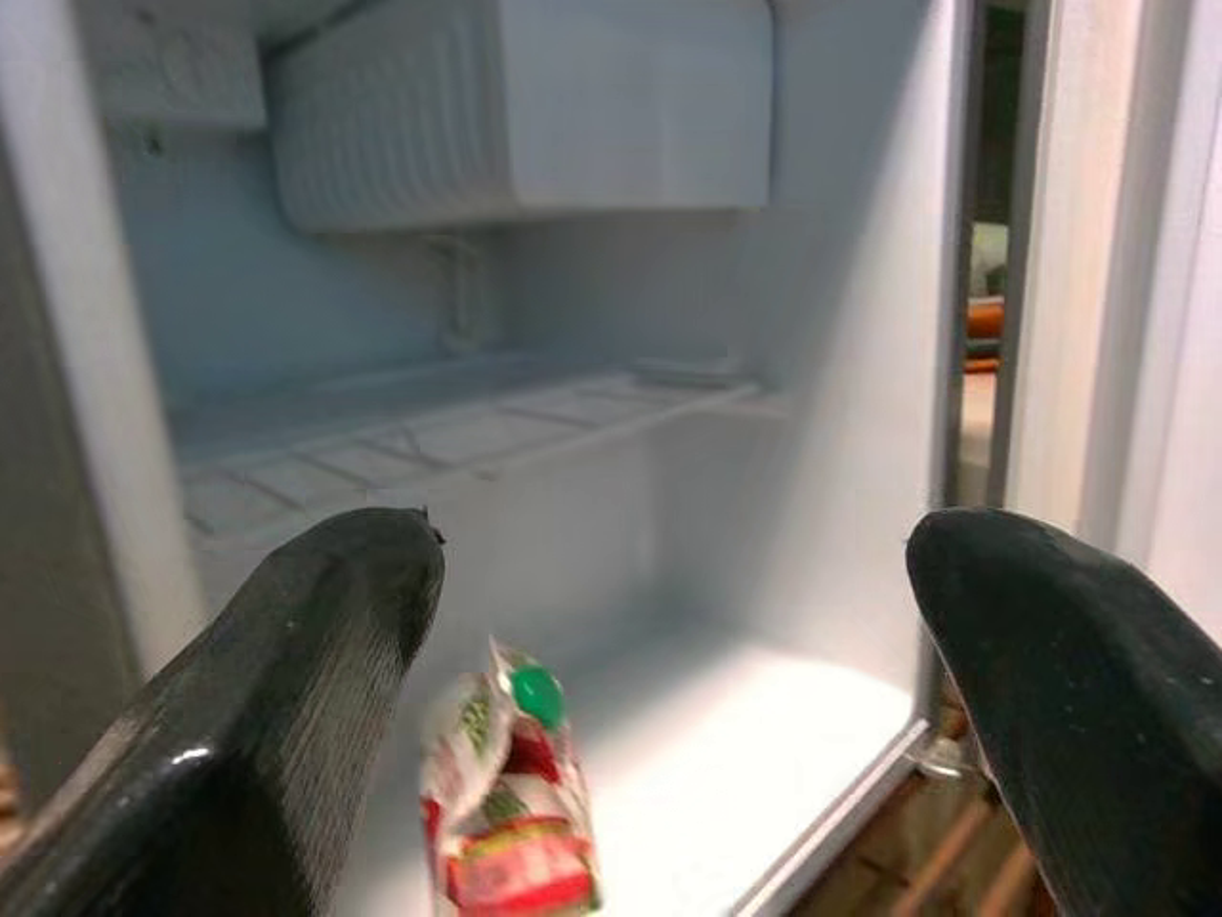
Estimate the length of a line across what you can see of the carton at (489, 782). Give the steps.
Physical size ≈ 6.6 cm
Endpoints: (421, 789), (580, 773)
Apparent size = sqrt((580 - 421)^2 + (789 - 773)^2) = 160 px
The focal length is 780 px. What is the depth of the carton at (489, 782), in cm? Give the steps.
Depth = focal length * physical size / apparent size = 780 * 6.6 / 160 = 32.2 cm
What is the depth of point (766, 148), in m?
0.413
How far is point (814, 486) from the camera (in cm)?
45.5
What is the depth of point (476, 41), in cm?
30.7
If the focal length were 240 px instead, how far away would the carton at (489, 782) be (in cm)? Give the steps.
Depth = focal length * physical size / apparent size = 240 * 6.6 / 160 = 9.9 cm
